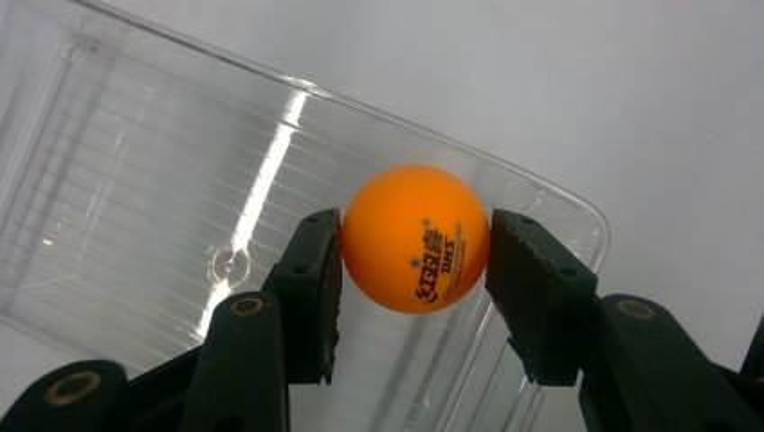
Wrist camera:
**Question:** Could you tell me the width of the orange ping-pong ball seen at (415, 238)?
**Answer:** The orange ping-pong ball seen at (415, 238) measures 32 mm across.

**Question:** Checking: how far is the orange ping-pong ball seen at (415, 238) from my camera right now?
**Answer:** In camera coordinates, the orange ping-pong ball seen at (415, 238) has a depth of 78 mm.

